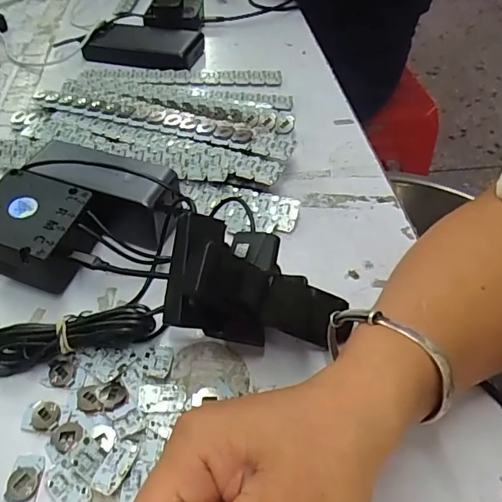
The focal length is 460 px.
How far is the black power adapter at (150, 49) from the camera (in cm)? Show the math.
Edges: (86, 42), (203, 52)
Actual span: about 16.0 cm
Span in the image = sqrt((203 - 86)^2 + (52 - 42)^2) = 117 px
Depth = focal length * actual span / span in the image = 460 * 16.0 / 117 = 62.9 cm
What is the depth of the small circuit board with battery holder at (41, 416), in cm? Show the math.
Edges: (23, 417), (60, 417)
Actual span: about 2.3 cm
Span in the image = 60 - 23 = 37 px
Depth = focal length * actual span / span in the image = 460 * 2.3 / 37 = 28.6 cm
